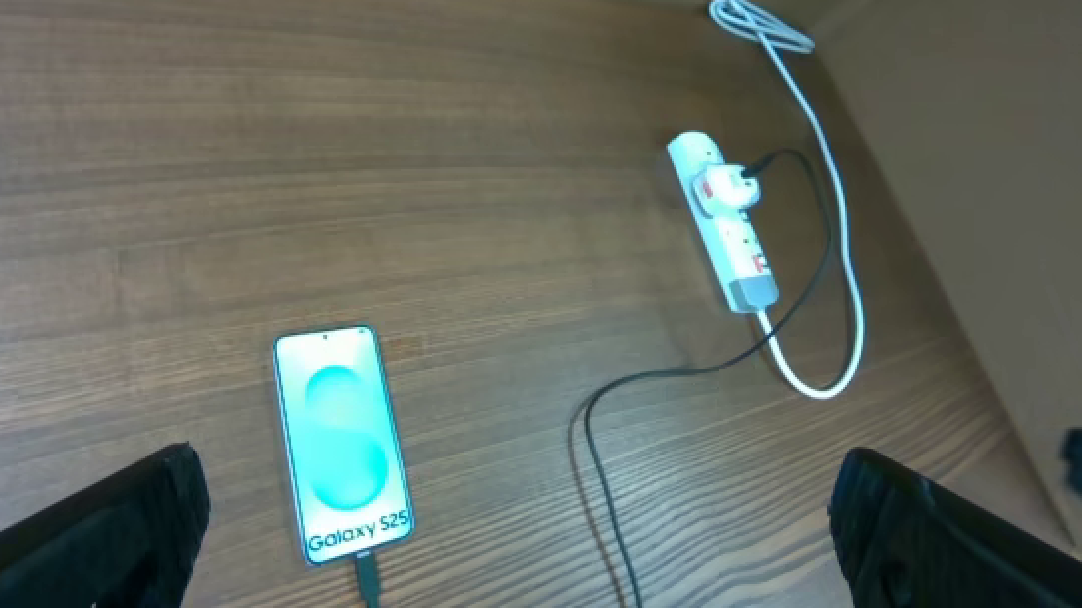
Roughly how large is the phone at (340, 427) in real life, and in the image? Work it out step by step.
Physical size ≈ 14.4 cm
Edge pixels: (325, 331), (360, 552)
Size in pixels = √((360 - 325)² + (552 - 331)²) = 224 px
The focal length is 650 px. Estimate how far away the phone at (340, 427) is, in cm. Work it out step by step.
Distance from the camera = focal length × physical size / size in pixels = 650 × 14.4 / 224 = 41.8 cm
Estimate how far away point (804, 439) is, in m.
0.636
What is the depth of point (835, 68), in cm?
97.8
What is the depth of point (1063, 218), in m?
0.766
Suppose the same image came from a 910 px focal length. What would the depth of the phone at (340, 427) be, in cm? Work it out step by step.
Distance from the camera = focal length × physical size / size in pixels = 910 × 14.4 / 224 = 58.5 cm
